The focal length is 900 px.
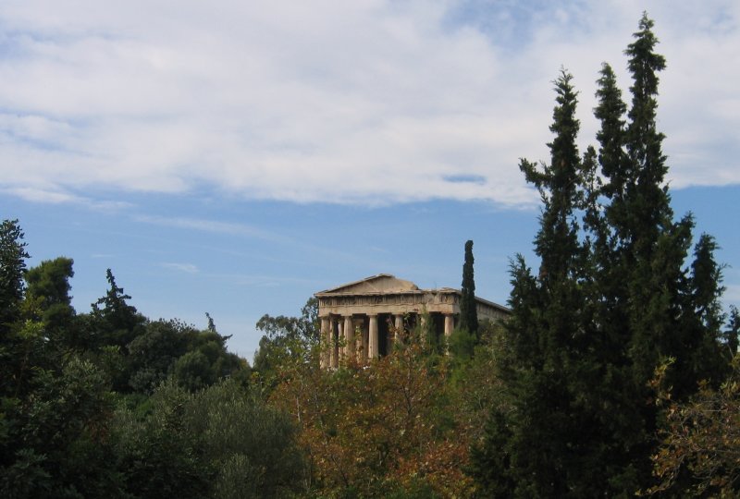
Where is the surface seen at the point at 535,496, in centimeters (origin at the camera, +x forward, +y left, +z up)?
(1556, -285, -427)

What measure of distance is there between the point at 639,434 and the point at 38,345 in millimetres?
9505

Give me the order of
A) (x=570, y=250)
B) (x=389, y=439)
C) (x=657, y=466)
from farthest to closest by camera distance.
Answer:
1. (x=389, y=439)
2. (x=570, y=250)
3. (x=657, y=466)

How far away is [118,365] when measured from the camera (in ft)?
45.6

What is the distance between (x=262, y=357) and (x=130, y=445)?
45.3 metres

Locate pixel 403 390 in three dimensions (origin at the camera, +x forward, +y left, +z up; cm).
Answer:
(2383, -89, -372)

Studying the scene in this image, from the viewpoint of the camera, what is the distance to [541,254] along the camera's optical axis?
57.1 ft

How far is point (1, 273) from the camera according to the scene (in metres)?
12.7

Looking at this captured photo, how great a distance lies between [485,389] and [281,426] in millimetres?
6176

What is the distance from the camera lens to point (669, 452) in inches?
465

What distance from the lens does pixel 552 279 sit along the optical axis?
17.3 metres

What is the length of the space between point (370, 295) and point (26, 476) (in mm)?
55887

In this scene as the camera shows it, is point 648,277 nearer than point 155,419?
Yes

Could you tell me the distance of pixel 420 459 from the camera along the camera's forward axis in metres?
22.1

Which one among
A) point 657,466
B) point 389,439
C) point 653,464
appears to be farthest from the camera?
point 389,439

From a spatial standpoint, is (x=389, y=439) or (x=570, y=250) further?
(x=389, y=439)

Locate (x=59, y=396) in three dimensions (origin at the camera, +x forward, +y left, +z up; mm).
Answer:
(11977, 4117, -1957)

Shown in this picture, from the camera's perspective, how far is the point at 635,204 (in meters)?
16.1

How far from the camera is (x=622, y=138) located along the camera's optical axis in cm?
1688

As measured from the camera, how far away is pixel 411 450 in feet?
77.1

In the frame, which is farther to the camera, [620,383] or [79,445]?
[620,383]

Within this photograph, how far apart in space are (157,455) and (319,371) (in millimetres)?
13124

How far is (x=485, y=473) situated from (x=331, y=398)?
10.1m
